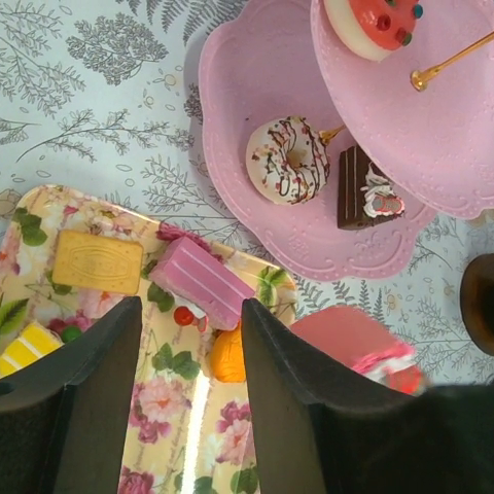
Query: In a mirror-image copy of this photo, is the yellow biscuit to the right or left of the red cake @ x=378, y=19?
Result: right
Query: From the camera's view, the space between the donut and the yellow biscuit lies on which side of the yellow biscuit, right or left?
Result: right
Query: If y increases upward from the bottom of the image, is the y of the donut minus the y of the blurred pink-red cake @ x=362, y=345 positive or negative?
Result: positive
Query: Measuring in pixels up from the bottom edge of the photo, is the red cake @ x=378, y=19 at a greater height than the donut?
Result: yes
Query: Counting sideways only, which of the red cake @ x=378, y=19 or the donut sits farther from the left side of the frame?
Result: the red cake
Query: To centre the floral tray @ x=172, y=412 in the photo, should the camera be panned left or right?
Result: left
